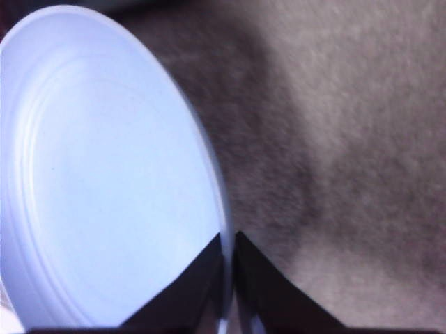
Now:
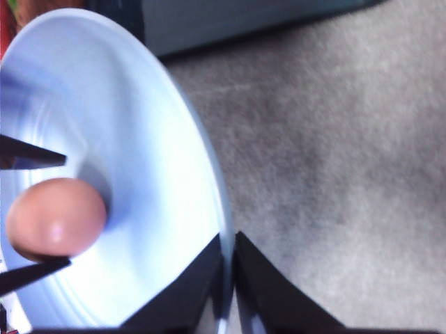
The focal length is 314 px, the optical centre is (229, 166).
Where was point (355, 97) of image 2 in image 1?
[320, 72]
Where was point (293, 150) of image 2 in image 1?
[250, 136]
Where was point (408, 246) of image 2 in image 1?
[379, 250]
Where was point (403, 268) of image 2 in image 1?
[373, 275]
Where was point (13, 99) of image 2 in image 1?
out of view
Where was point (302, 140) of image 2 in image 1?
[259, 124]
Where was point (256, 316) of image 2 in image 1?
on the gripper
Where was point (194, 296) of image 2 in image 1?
on the gripper
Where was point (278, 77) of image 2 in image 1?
[231, 47]
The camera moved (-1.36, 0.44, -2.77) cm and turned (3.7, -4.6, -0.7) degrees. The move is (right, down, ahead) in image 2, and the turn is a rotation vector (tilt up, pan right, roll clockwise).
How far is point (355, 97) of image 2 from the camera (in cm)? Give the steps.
Same point in image 1: (320, 72)
Lens distortion: small
Without the rotation = (320, 72) rotated by (-3.7, 4.6, 0.7) degrees = (347, 93)
Disparity in x = 347 - 355 = -8 px, too small to triangulate
Estimated depth ≈ 15.0 cm
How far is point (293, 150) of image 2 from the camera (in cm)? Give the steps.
Same point in image 1: (250, 136)
Lens distortion: small
Without the rotation = (250, 136) rotated by (-3.7, 4.6, 0.7) degrees = (276, 157)
Disparity in x = 276 - 293 = -17 px
Pixels from centre = 276 - 229 = 47 px
Depth = (focal length · move right - pixels from centre · move ahead) / disparity = (314 · (-1.36) - 47 · (-2.77)) / (-17) = (-427.04 - (-130.19)) / (-17) = -296.85 / (-17) = 17.5 cm
